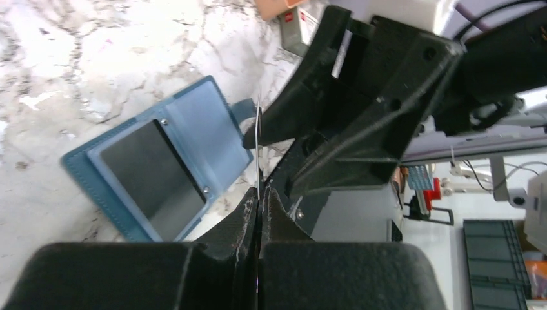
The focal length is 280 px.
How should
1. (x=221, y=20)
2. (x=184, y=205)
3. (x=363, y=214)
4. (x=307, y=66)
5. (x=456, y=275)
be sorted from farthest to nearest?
(x=456, y=275) → (x=363, y=214) → (x=221, y=20) → (x=184, y=205) → (x=307, y=66)

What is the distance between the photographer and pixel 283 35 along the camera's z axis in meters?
0.418

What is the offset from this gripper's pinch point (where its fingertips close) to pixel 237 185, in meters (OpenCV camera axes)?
(-0.035, 0.011, 0.155)

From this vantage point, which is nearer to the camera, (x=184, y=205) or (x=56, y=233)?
(x=56, y=233)

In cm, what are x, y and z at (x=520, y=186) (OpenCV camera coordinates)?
(65.8, 7.7, 74.3)

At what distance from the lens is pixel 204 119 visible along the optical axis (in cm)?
26.1

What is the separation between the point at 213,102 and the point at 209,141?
0.041 meters

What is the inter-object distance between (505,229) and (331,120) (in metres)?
2.930

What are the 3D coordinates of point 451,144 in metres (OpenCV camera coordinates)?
(0.441, -0.035, 0.699)

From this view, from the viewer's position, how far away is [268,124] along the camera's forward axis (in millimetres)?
206

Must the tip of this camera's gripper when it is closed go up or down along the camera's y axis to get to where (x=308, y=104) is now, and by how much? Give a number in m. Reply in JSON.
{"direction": "up", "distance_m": 0.061}

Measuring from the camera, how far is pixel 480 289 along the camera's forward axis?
2.220m

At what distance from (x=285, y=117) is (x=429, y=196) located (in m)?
1.365

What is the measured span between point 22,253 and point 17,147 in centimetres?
5.9

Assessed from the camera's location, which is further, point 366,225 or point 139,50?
point 366,225

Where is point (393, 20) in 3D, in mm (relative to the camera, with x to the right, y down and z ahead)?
(77, -90, 181)

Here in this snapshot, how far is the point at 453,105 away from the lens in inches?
9.79

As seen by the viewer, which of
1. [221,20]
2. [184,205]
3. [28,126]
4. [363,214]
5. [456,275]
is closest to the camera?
[28,126]

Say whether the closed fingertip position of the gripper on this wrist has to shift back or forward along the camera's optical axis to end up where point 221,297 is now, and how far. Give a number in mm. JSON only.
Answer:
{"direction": "back", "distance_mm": 99}

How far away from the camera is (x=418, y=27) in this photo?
0.594 feet

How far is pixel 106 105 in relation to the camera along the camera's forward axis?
19.8 cm

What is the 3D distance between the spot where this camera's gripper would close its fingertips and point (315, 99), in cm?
10.3

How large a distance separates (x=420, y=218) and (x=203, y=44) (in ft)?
8.976

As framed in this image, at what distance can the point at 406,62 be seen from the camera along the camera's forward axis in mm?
162

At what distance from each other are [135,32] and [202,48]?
0.073 m

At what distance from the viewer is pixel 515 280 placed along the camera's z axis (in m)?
2.168

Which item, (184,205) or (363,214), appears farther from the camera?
(363,214)
